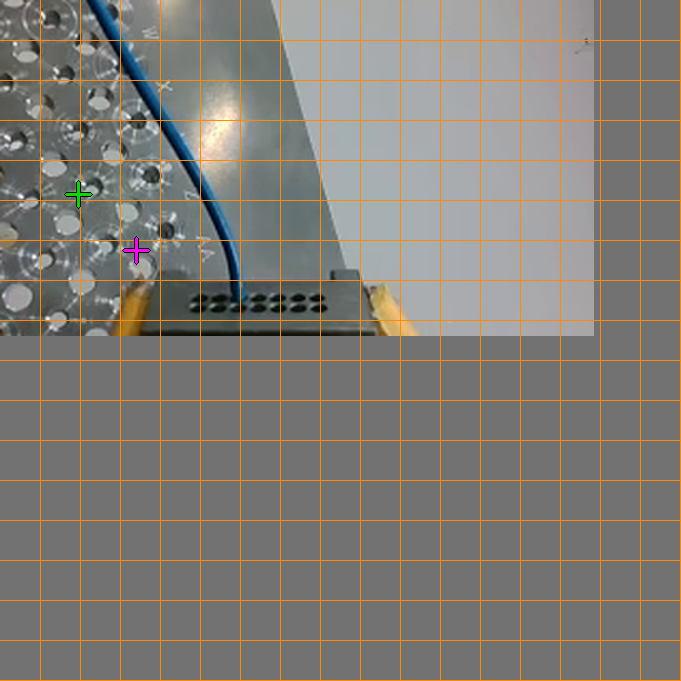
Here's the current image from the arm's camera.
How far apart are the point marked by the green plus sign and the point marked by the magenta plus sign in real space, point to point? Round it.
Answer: ~1 in
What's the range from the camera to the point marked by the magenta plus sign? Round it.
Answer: ~8 in
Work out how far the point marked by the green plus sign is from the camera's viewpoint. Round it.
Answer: ~8 in
